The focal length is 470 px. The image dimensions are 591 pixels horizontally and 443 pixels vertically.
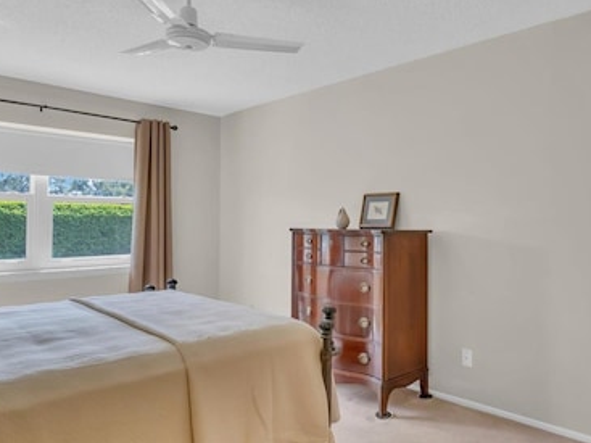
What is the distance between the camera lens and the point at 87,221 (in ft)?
15.7

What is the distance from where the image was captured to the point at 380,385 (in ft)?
9.73

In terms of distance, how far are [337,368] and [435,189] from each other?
1.45 metres

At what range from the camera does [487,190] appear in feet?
9.90

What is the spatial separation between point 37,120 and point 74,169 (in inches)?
20.5

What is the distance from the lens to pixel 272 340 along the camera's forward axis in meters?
2.06

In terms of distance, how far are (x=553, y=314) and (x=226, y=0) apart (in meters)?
2.62

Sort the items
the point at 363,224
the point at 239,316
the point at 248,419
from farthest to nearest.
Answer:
1. the point at 363,224
2. the point at 239,316
3. the point at 248,419

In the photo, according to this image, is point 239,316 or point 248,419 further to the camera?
point 239,316

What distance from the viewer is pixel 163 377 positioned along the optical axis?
173cm

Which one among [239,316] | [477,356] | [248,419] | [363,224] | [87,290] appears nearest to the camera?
[248,419]

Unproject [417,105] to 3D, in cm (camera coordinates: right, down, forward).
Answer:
(93, -87, 343)

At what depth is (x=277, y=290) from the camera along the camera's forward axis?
471 centimetres

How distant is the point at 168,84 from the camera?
14.1 feet

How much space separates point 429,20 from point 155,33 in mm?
1748

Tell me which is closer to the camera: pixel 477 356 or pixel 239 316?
pixel 239 316

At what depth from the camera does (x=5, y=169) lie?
4256mm

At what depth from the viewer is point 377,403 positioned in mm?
3164

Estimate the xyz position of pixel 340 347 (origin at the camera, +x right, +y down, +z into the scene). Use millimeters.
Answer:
(326, 870, 3223)

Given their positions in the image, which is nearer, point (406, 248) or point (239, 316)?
point (239, 316)

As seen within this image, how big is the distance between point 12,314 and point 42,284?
1936 millimetres

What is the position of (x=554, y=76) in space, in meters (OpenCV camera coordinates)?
(1.57, -0.88, 2.69)

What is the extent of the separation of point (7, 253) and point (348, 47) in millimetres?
3444
